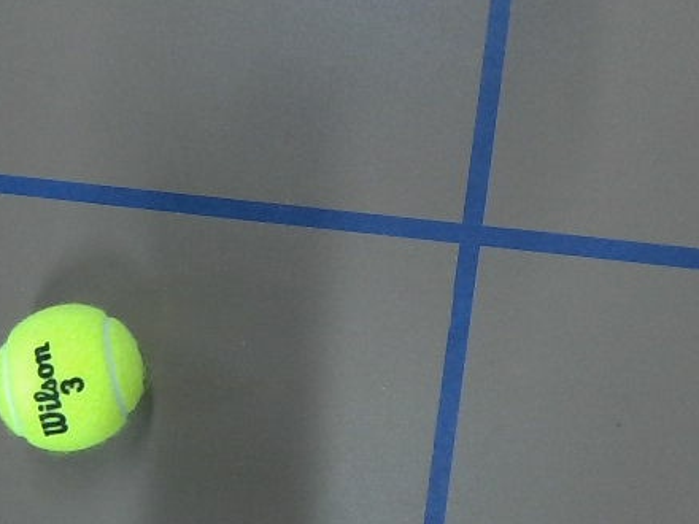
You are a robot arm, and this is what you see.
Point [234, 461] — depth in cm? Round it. Roughly 38 cm from the viewpoint.
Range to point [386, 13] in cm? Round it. Roughly 38 cm.
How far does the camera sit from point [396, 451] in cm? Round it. Point [396, 451] sits about 38 cm away.
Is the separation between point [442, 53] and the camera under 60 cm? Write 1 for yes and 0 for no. 1
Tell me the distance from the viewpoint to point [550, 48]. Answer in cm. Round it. About 38 cm from the camera.
